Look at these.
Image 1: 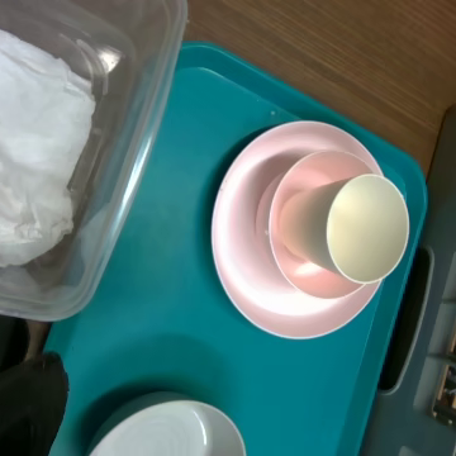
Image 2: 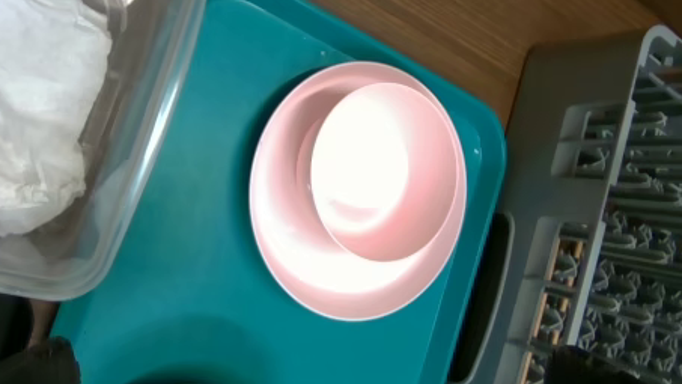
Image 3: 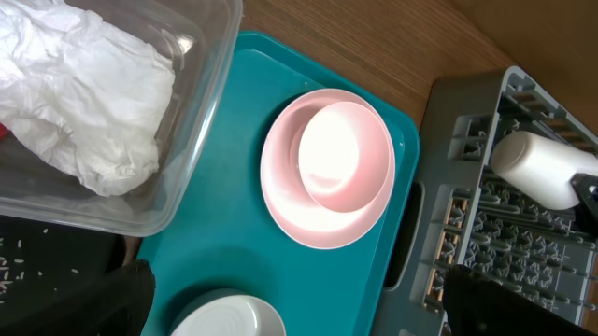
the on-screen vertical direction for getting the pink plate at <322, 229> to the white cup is up
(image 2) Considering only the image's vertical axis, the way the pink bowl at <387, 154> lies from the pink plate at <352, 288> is up.
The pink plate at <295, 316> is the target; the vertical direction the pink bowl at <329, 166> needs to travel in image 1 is down.
